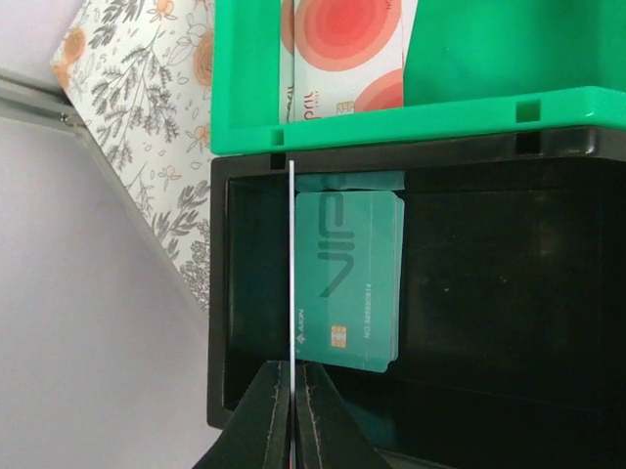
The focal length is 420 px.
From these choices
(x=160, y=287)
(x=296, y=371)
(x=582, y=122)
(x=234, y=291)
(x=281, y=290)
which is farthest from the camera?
(x=160, y=287)

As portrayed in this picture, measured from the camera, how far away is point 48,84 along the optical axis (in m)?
0.374

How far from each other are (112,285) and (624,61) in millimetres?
316

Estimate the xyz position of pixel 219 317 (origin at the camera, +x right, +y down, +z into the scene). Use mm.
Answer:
(-41, 36, 184)

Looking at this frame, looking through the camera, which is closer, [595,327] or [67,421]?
[595,327]

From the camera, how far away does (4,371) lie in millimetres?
207

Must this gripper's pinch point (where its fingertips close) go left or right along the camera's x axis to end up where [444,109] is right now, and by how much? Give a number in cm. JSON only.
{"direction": "right", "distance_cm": 4.8}

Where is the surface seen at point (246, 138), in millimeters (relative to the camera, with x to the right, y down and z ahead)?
(-28, -41, 178)

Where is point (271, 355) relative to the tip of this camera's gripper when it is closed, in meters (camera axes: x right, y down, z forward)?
(-0.016, 0.024, 0.109)

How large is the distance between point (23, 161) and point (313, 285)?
26.7 cm

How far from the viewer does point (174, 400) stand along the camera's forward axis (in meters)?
0.274

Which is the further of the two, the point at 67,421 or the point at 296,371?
the point at 67,421

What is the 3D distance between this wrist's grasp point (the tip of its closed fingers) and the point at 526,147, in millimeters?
101

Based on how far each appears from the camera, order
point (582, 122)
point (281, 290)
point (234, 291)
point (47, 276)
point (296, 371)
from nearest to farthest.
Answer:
point (296, 371)
point (582, 122)
point (234, 291)
point (281, 290)
point (47, 276)

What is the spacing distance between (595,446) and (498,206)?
0.339 ft

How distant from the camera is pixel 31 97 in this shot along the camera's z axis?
14.02 inches

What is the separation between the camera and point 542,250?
20.0cm

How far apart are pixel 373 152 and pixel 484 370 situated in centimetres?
12.5

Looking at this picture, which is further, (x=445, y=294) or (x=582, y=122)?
(x=445, y=294)

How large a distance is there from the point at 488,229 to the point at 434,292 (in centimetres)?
4.1

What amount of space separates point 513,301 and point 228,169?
0.476 feet

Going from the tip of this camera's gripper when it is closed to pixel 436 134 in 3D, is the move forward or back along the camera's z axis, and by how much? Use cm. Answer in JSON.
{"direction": "forward", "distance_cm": 5.0}

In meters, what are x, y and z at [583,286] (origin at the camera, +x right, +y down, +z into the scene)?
(0.119, 0.023, 0.193)

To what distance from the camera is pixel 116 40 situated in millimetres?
325

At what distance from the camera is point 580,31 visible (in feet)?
0.640

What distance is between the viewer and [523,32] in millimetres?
205

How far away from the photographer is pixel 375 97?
0.643 feet
